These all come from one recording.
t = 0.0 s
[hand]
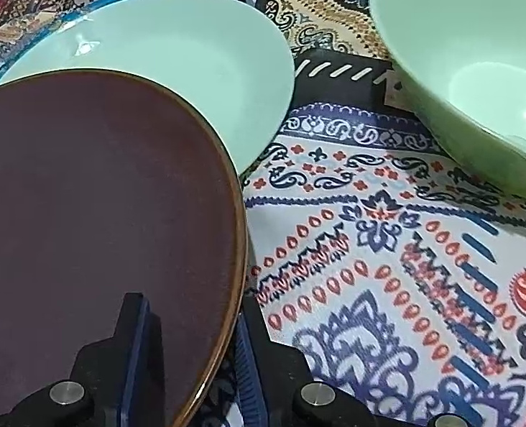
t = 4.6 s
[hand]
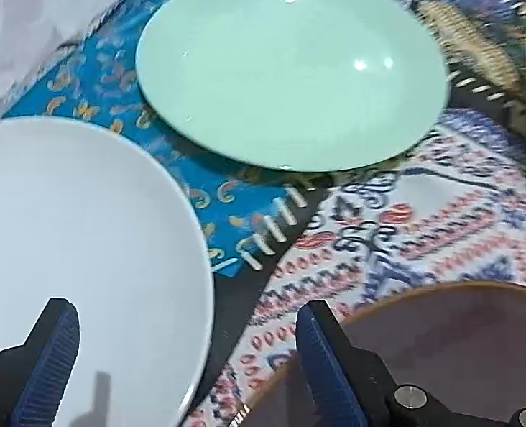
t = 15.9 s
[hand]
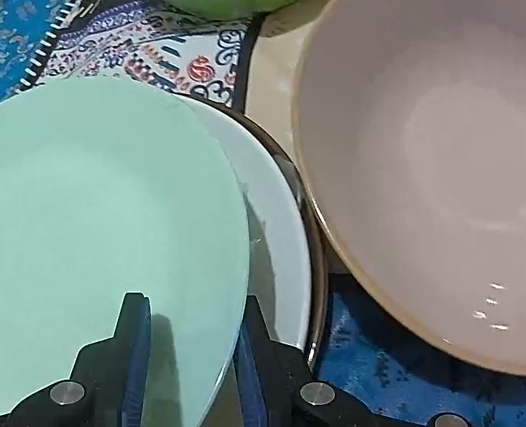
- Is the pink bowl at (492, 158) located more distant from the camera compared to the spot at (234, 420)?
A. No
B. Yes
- B.
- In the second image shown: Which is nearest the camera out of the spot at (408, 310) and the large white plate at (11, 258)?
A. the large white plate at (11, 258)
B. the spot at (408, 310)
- B.
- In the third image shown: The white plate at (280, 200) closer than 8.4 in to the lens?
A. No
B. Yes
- B.
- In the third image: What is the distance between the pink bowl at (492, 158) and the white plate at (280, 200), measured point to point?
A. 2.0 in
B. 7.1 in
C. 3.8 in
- C.
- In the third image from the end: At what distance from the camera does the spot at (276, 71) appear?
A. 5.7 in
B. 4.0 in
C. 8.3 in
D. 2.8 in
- C.
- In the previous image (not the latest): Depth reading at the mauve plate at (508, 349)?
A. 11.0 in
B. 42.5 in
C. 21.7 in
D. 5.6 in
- D.
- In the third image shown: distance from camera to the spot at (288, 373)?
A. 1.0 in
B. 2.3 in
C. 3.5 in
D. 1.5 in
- C.
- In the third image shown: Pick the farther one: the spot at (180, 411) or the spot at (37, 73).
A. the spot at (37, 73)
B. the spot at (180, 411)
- A.
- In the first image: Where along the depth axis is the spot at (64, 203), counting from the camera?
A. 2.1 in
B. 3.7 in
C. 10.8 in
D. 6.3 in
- D.
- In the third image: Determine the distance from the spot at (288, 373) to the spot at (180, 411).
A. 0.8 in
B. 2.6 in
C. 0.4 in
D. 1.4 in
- D.
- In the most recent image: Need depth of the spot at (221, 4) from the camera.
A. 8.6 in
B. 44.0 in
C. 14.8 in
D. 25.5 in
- A.
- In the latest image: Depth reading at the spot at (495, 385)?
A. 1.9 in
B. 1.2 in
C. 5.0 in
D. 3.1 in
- C.
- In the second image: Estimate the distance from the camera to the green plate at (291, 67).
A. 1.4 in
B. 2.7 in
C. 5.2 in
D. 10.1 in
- D.
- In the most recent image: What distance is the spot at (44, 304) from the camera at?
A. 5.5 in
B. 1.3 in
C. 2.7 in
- A.
